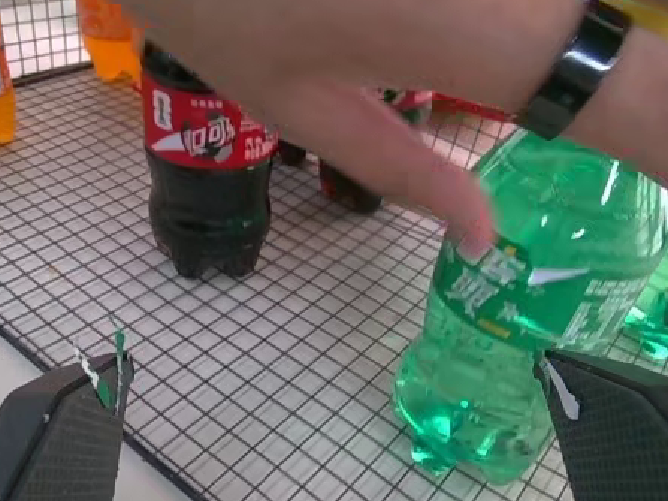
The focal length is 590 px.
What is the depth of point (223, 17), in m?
0.11
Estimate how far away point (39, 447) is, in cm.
6.7
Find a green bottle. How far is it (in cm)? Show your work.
Pixel: (528, 301)
Edges: (432, 277), (597, 348)
Size in the image = sqrt((597 - 432)^2 + (348 - 277)^2) = 180 px
Real size: about 5.4 cm
Depth = focal length * real size / size in the image = 590 * 5.4 / 180 = 17.7 cm
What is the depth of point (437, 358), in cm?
20.8
